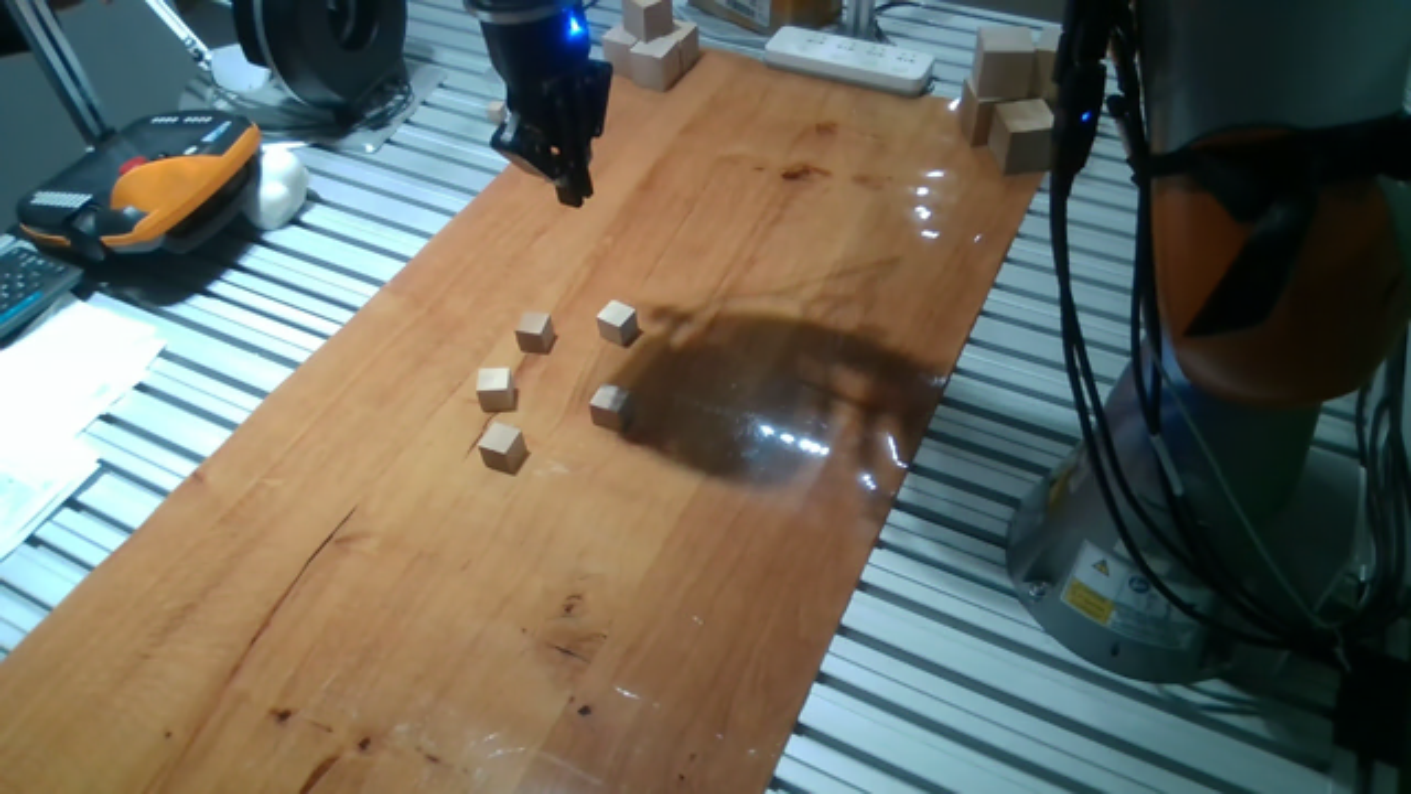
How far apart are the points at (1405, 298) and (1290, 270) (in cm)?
5.6
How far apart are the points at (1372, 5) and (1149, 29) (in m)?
0.092
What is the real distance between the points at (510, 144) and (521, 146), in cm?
0.8
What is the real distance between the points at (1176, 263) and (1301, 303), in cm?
5.9
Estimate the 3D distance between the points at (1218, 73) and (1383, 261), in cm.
11.4
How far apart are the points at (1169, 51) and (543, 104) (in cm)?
43.5
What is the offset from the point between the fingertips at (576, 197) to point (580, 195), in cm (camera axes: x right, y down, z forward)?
0.5, 0.1, -1.4
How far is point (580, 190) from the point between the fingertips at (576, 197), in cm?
1.7
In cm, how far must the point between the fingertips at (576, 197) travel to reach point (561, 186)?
2.5
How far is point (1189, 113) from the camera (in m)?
0.484
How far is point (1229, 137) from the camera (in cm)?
47.2
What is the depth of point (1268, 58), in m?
0.452
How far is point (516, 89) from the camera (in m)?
0.730
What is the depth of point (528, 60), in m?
0.710
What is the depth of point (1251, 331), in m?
0.493
